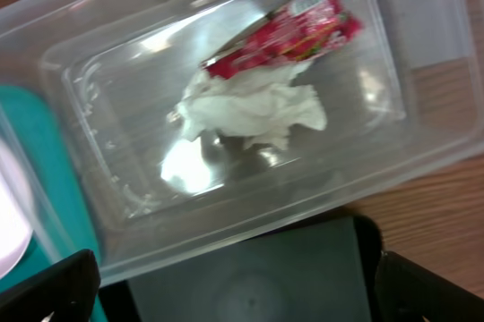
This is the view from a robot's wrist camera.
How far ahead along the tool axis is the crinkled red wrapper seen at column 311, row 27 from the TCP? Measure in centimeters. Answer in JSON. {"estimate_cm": 19.2}
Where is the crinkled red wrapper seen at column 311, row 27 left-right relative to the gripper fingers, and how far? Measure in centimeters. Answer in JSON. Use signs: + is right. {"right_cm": 6.1}
